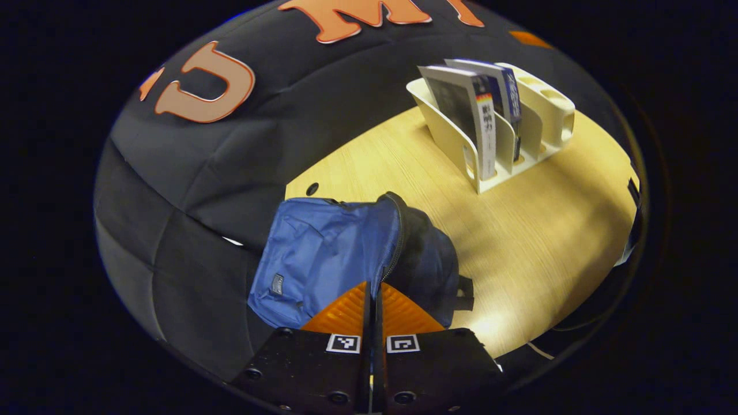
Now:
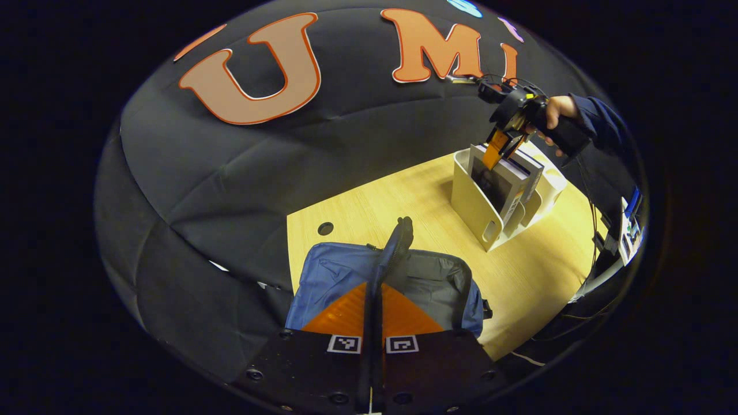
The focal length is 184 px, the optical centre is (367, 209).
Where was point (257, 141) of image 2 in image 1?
[232, 129]
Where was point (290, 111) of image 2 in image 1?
[245, 98]
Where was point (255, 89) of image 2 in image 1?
[212, 94]
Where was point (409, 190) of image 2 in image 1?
[391, 136]
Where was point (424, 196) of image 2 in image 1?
[406, 140]
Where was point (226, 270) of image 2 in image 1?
[240, 244]
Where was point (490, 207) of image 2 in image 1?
[454, 128]
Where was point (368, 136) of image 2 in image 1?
[327, 95]
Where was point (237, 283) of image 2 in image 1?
[249, 255]
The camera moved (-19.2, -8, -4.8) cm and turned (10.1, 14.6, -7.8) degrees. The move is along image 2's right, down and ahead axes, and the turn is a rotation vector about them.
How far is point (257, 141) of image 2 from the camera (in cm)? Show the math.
Match in image 1: (232, 129)
Lens distortion: too large to triangulate
Depth ≈ 38.8 cm
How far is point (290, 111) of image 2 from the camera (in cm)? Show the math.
Match in image 1: (245, 98)
Lens distortion: too large to triangulate
Depth ≈ 35.4 cm
